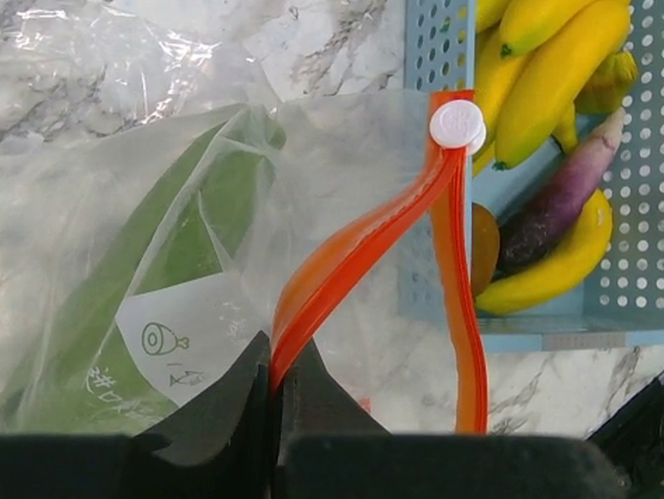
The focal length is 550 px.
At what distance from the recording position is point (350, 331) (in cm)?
38.6

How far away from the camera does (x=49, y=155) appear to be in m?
0.304

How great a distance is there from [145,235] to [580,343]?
0.288 metres

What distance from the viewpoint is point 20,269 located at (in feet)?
0.969

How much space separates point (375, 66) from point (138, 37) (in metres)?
0.164

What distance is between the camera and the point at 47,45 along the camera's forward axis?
30.6 centimetres

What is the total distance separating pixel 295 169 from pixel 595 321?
0.266 metres

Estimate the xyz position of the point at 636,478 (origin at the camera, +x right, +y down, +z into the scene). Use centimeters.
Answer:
(28.1, 21.1, 50.8)

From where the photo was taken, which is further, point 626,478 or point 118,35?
point 626,478

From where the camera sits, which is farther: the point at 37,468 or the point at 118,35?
the point at 118,35

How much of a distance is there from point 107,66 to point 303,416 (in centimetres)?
29.9

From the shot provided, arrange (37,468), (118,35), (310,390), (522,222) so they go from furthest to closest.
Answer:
1. (522,222)
2. (118,35)
3. (310,390)
4. (37,468)

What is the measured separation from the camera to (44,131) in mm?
303

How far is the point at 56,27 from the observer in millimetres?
308

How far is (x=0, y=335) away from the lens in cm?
28.8

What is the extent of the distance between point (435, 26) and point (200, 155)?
0.175m

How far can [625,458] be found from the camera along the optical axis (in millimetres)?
501

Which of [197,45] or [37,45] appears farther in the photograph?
[197,45]

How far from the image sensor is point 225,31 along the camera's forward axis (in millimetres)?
353

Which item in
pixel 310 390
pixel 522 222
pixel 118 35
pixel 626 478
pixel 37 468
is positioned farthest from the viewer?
pixel 626 478

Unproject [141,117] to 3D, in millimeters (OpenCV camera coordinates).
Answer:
(-115, -79, 327)

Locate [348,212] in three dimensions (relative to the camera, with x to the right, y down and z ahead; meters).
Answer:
(0.011, -0.024, 0.367)

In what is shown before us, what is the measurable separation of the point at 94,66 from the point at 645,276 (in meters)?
0.422
